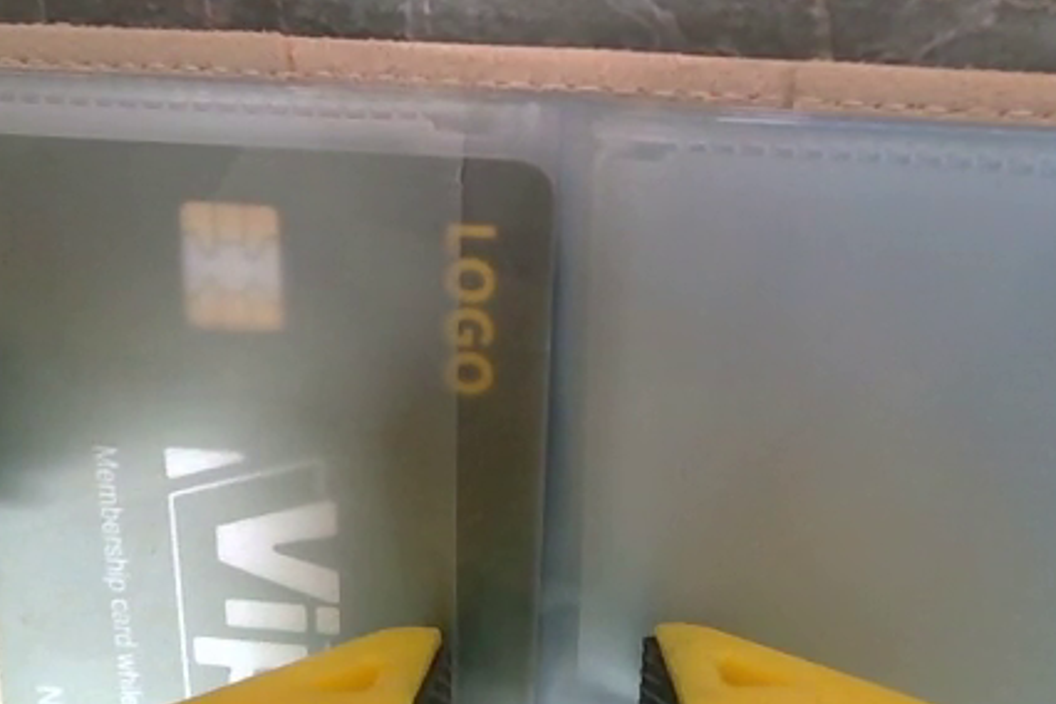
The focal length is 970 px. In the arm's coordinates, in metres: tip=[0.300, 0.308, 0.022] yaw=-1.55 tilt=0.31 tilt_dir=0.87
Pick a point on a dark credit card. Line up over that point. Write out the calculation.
Dark credit card: pixel (249, 373)
Going straight down, the gripper lands at: (551, 666)
Offset right in the image ≈ -0.027 m
Offset up in the image ≈ 0.030 m
Image right, in the arm's axes = (cos(yaw), sin(yaw)) = (cos(-1.55), sin(-1.55)) = (0.021, -1.000)
Image up, in the arm's axes = (-sin(yaw), cos(yaw)) = (1.000, 0.021)
Move = offset right × image right + offset up × image up = -0.027 × (0.021, -1.000) + 0.030 × (1.000, 0.021) = (0.029, 0.028) m
Goal = tip + move = (0.300, 0.308) + (0.029, 0.028) = (0.329, 0.336) m
Length of the move = √(0.029² + 0.028²) = 0.040 m
Lined up already (within 0.02 m)? 0.040 ≥ 0.02, so no
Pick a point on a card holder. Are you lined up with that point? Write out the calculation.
Card holder: pixel (938, 402)
Going straight down, the gripper lands at: (551, 666)
Offset right in the image ≈ 0.032 m
Offset up in the image ≈ 0.030 m
Image right, in the arm's axes = (cos(yaw), sin(yaw)) = (cos(-1.55), sin(-1.55)) = (0.021, -1.000)
Image up, in the arm's axes = (-sin(yaw), cos(yaw)) = (1.000, 0.021)
Move = offset right × image right + offset up × image up = 0.032 × (0.021, -1.000) + 0.030 × (1.000, 0.021) = (0.031, -0.031) m
Goal = tip + move = (0.300, 0.308) + (0.031, -0.031) = (0.331, 0.277) m
Length of the move = √(0.031² + (-0.031)²) = 0.044 m
Lined up (within 0.02 m)? 0.044 ≥ 0.02, so no
